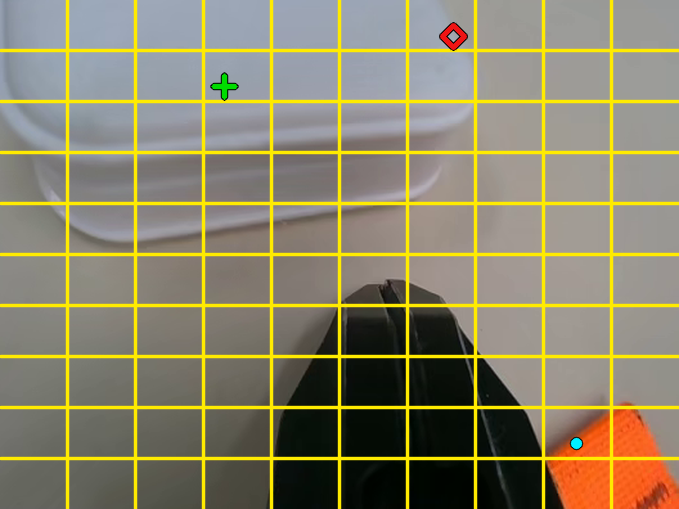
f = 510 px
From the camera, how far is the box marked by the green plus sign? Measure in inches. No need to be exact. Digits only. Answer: 3
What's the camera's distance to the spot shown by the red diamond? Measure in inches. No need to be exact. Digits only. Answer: 4
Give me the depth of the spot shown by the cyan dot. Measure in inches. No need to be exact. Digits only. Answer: 4
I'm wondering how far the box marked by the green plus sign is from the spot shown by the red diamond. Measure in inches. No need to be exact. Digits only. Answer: 2
